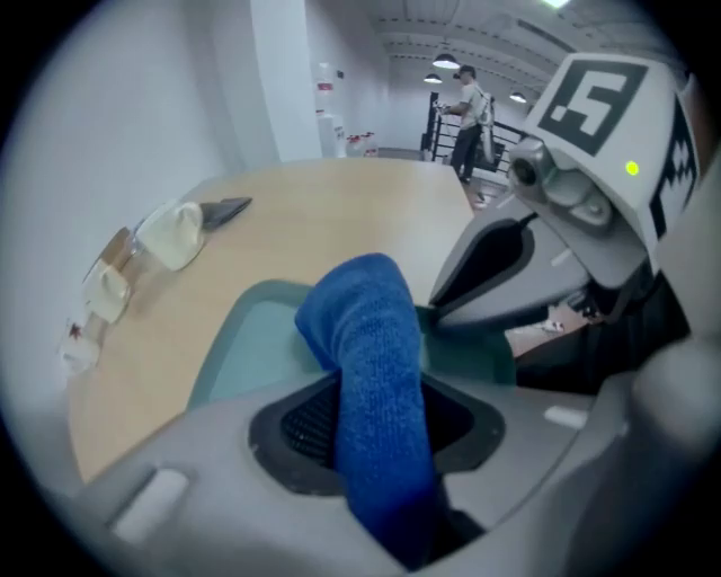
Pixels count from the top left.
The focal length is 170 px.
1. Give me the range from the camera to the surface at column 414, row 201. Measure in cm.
25.2
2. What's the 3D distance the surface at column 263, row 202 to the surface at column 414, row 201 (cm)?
28.1
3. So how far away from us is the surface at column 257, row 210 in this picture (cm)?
26.5
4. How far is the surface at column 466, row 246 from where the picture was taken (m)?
0.118
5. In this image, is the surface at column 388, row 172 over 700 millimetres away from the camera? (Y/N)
N
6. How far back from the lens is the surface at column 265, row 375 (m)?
0.114
